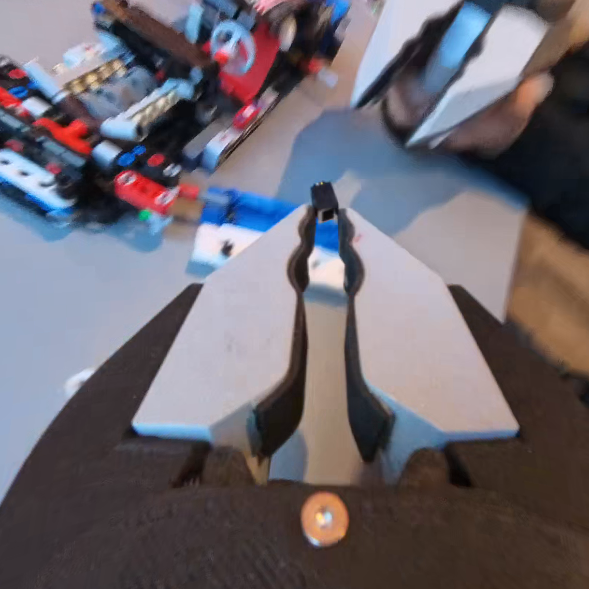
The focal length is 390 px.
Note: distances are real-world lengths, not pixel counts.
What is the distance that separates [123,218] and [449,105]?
0.152 metres

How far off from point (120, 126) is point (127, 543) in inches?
5.88

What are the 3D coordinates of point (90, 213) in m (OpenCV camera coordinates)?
(-0.083, -0.035, 0.166)

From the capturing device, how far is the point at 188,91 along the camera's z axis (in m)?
0.175

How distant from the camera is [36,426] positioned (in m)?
0.141

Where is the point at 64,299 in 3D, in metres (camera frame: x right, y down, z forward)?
(-0.087, 0.000, 0.159)

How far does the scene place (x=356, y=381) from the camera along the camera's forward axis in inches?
2.90

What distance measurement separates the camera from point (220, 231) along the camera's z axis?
0.189 metres

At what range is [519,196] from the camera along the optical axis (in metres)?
0.319

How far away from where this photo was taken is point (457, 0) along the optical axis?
16.7 centimetres

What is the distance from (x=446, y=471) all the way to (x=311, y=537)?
22 millimetres

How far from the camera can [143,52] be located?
177 millimetres

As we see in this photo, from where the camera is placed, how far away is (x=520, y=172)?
29.5 cm

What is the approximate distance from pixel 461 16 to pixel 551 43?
53 mm

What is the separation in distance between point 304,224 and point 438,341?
5.6cm

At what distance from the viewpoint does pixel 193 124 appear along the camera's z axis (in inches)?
8.06

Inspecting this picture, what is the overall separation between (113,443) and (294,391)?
0.030 metres

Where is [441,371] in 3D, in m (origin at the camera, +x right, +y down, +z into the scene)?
(0.028, 0.014, 0.074)
